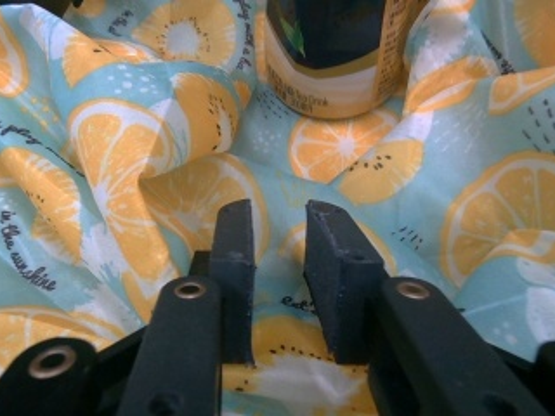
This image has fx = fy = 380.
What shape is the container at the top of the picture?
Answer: It looks cylindrical, with a rounded bottom edge.
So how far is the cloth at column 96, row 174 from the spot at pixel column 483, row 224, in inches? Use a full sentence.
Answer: The Euclidean distance from the cloth at column 96, row 174 to the spot at pixel column 483, row 224 measures 4.4 inches.
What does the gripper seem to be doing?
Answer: It seems to be reaching over the cloth with its fingers open, perhaps to pick something up.
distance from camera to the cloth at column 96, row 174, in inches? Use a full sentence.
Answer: The cloth at column 96, row 174 has a depth from the camera of 4.0 inches.
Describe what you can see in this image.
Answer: A rumpled light blue cloth printed with orange and yellow fruit slices fills the view. The lower part of a dark and gold can-like container is at the top. Two black gripper fingers reach in from the bottom.
